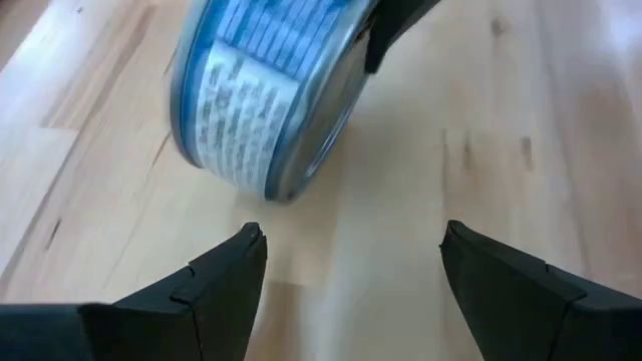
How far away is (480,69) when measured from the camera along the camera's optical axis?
170 millimetres

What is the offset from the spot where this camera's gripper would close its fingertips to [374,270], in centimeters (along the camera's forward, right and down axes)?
(2.0, 1.0, 1.5)

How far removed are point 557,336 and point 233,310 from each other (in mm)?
67

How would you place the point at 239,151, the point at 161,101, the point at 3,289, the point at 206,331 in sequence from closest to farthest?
the point at 206,331
the point at 239,151
the point at 3,289
the point at 161,101

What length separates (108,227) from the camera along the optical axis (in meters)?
0.140

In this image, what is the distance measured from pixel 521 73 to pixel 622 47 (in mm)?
60

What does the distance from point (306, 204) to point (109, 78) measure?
5.15 inches

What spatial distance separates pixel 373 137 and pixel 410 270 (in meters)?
0.063

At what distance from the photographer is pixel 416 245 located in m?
0.133

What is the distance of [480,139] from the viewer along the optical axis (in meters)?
0.152

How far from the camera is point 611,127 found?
0.153 meters

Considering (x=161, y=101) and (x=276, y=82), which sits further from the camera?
(x=161, y=101)

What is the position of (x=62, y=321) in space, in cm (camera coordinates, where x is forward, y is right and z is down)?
(3.6, -2.9, 1.5)

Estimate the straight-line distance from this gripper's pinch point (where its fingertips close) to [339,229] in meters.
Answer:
0.028

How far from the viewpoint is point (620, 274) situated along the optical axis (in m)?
0.126

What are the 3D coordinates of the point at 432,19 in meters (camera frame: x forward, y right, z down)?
(0.186, 0.063, -0.095)

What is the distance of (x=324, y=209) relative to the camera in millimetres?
141

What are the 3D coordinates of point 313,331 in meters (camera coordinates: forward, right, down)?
(0.121, -0.004, 0.055)

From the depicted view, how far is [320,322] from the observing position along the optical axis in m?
0.122

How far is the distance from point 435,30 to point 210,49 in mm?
148

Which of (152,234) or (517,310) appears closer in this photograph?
(517,310)

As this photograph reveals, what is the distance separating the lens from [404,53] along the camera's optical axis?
17.6cm

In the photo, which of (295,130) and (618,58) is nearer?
(295,130)

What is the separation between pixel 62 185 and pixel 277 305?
116 millimetres

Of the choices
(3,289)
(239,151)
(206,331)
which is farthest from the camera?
(3,289)

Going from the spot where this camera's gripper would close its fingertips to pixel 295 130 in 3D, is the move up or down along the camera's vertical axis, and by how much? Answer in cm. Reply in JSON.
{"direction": "up", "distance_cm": 3.2}

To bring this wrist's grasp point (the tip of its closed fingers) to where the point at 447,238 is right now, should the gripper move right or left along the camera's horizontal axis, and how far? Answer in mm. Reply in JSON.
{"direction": "right", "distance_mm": 28}
